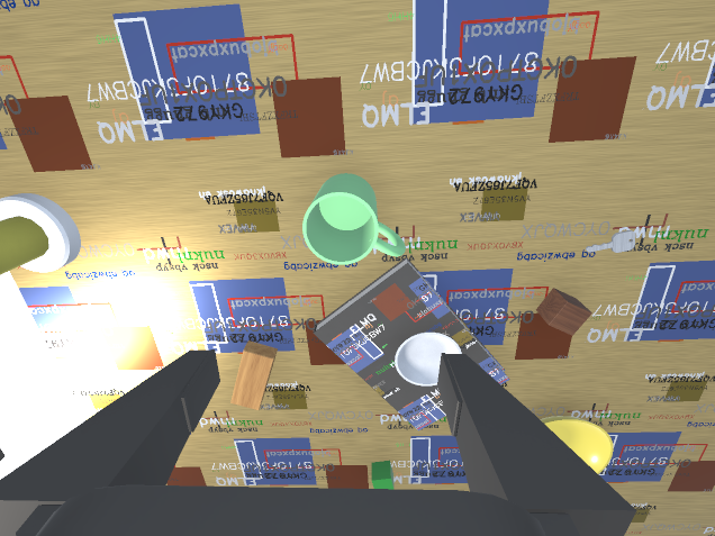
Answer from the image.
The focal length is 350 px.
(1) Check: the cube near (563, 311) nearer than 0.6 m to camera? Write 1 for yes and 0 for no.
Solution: 1
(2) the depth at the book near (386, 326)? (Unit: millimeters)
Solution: around 430 mm
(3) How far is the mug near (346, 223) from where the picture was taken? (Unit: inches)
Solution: around 15 in
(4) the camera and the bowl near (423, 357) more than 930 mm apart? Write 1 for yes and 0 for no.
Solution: 0
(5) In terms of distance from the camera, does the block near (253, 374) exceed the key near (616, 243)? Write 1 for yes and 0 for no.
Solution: 1
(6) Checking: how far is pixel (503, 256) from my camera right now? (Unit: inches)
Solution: around 16 in
